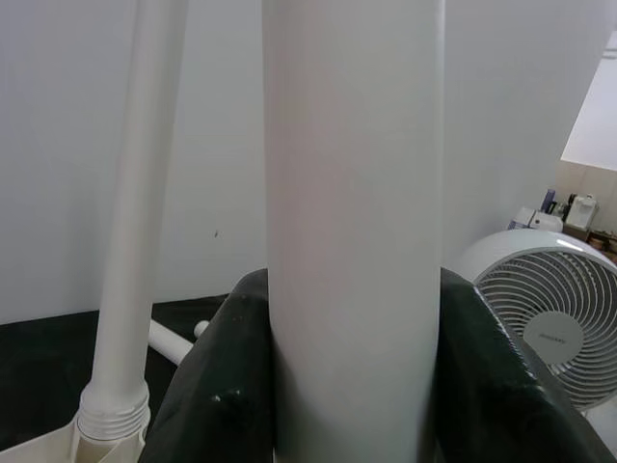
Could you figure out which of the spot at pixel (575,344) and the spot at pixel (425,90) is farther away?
Probably the spot at pixel (575,344).

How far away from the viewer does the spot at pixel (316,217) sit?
The depth is 0.061 meters.

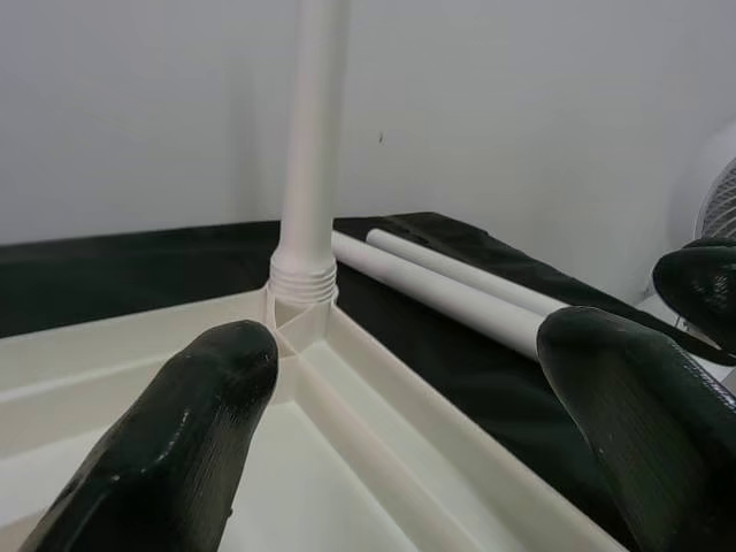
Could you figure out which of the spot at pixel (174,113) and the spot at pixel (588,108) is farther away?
Probably the spot at pixel (588,108).

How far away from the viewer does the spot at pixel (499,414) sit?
The depth is 0.306 meters.

